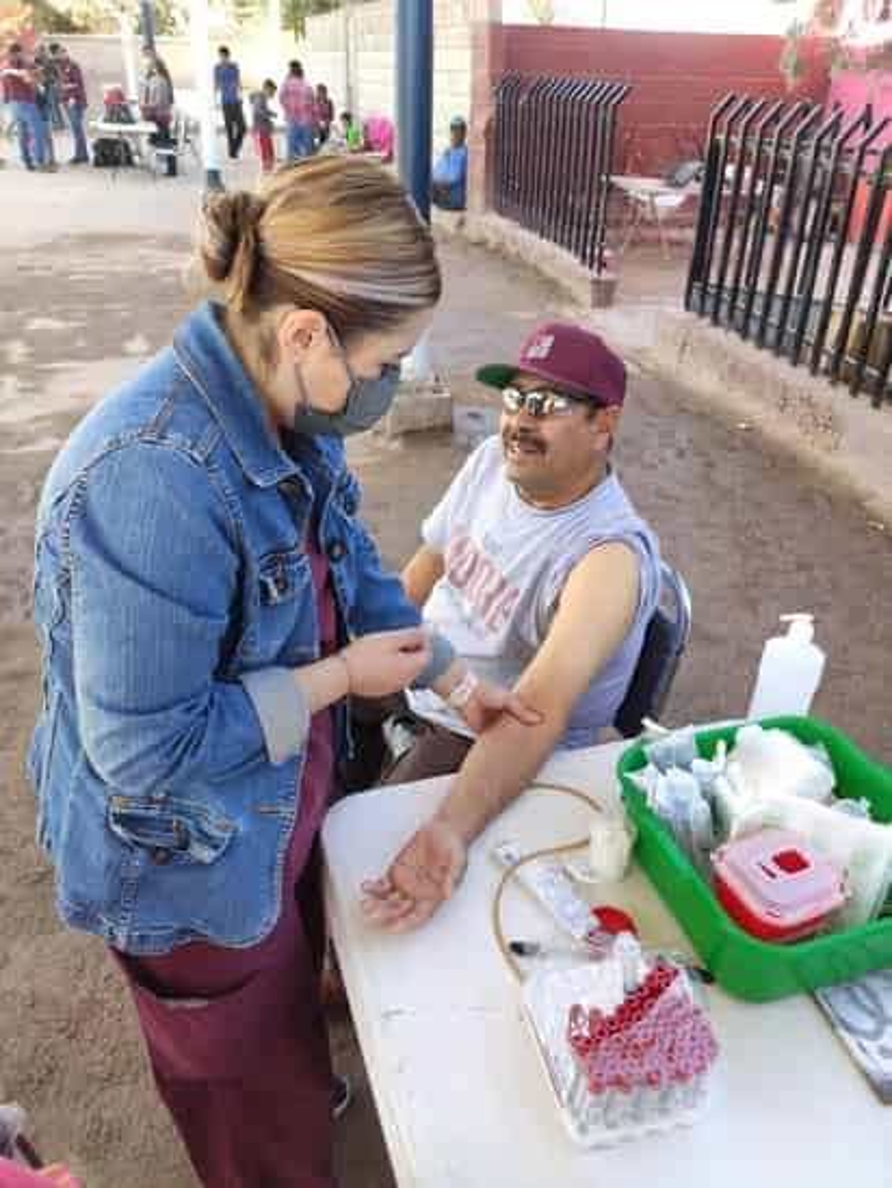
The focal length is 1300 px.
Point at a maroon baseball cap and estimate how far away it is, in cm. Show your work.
Position in the image: (566, 364)
Edge pixels: (481, 368), (624, 371)
Span in pixels = sqrt((624 - 481)**2 + (371 - 368)**2) = 143 px
Real span ~ 19.4 cm
Distance = focal length * real span / span in pixels = 1300 * 19.4 / 143 = 176.4 cm
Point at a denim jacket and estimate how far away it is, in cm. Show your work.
Position in the image: (185, 648)
Edge pixels: (154, 951), (219, 314)
Span in pixels = sqrt((219 - 154)**2 + (951 - 314)**2) = 640 px
Real span ~ 60.3 cm
Distance = focal length * real span / span in pixels = 1300 * 60.3 / 640 = 122.5 cm
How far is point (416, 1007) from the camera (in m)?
1.218
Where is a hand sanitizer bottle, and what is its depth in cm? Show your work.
Position in the image: (789, 671)
Edge pixels: (771, 717), (810, 615)
Span in pixels = sqrt((810 - 771)**2 + (717 - 615)**2) = 109 px
Real span ~ 13.0 cm
Distance = focal length * real span / span in pixels = 1300 * 13.0 / 109 = 155.0 cm
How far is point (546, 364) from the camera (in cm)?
177.2
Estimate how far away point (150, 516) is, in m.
1.144
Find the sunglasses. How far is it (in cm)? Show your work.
Position in the image: (544, 403)
Edge pixels: (503, 401), (605, 405)
Span in pixels = sqrt((605 - 503)**2 + (405 - 401)**2) = 102 px
Real span ~ 13.9 cm
Distance = focal length * real span / span in pixels = 1300 * 13.9 / 102 = 177.2 cm
